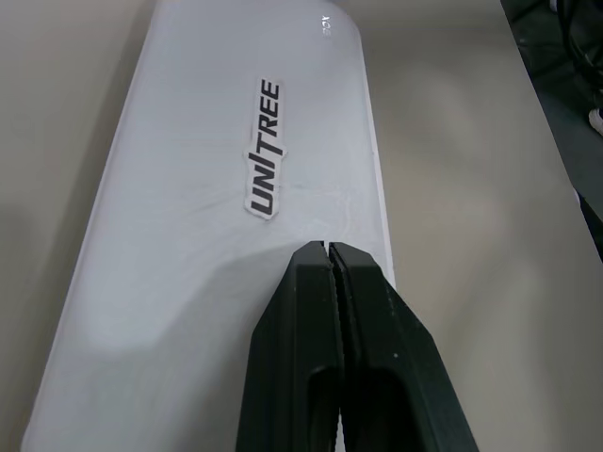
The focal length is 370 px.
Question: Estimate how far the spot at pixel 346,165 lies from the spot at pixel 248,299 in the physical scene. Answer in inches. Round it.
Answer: Straight line: 2 inches.

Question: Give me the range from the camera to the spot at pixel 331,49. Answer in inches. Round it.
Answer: About 6 inches from the camera.

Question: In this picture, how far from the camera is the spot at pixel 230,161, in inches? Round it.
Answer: It's roughly 4 inches from the lens.

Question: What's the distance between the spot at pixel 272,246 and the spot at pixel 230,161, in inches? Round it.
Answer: About 1 inch.

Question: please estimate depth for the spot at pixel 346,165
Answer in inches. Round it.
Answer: The depth is 5 inches.

